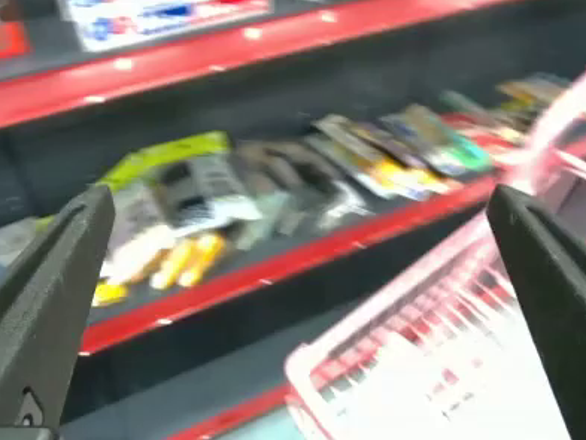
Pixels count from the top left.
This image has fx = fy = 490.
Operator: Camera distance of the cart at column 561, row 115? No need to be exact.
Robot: about 60 cm
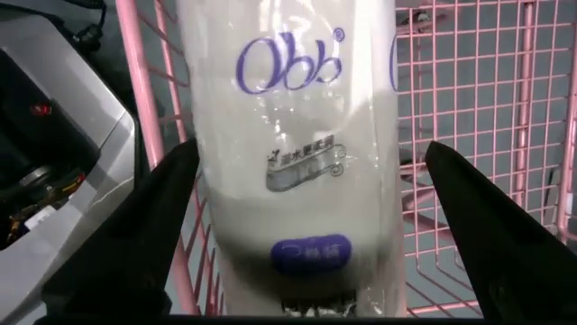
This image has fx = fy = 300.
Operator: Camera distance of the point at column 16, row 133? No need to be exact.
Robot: about 57 cm
